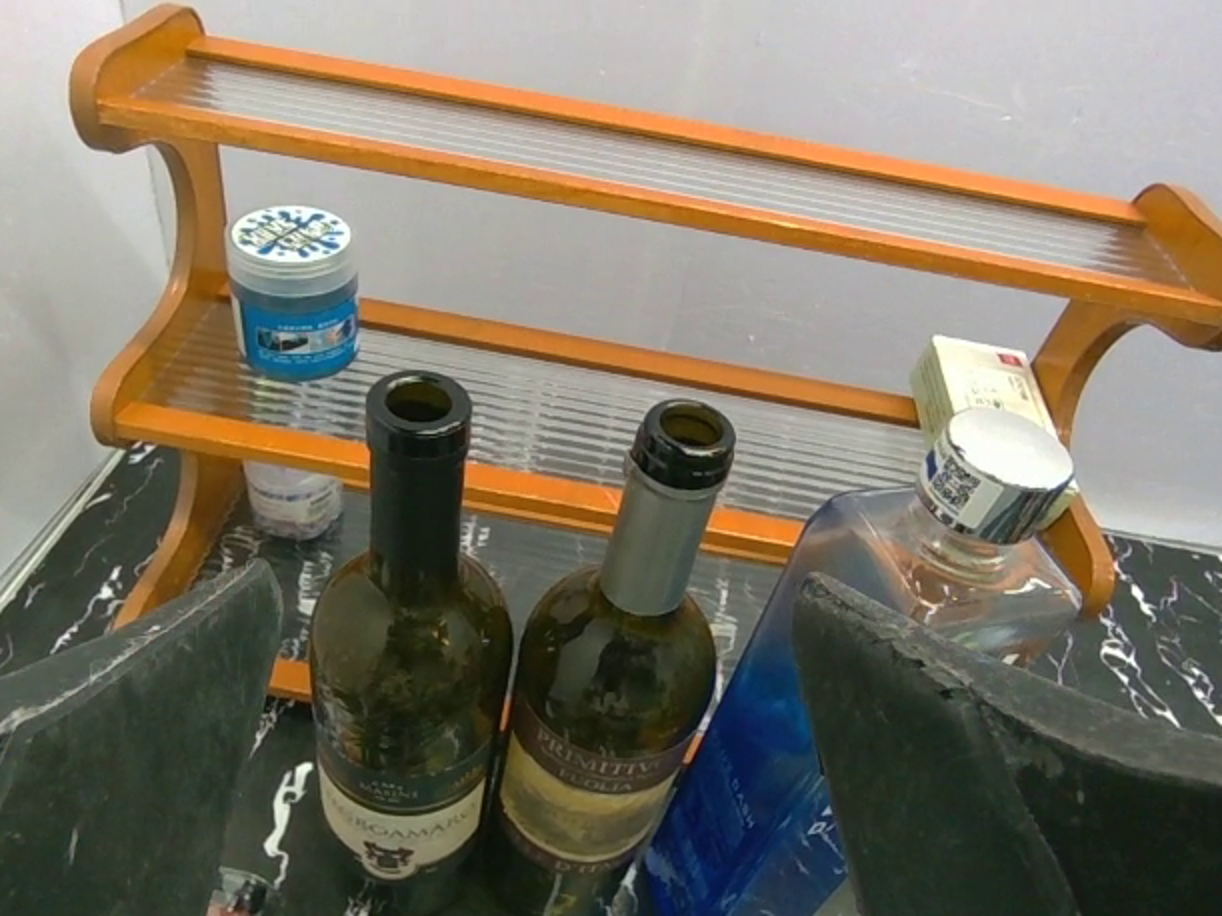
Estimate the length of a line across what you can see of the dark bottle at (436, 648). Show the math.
Actual size ~ 6.8 cm
Edges: (313, 627), (508, 661)
Size in pixels = sqrt((508 - 313)**2 + (661 - 627)**2) = 198 px
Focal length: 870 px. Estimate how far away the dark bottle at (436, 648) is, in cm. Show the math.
Depth = focal length * actual size / size in pixels = 870 * 6.8 / 198 = 29.9 cm
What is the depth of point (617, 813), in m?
0.329
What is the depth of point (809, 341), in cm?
66.1
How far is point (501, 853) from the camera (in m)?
0.391
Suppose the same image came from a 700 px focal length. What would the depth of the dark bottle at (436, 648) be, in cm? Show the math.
Depth = focal length * actual size / size in pixels = 700 * 6.8 / 198 = 24.0 cm
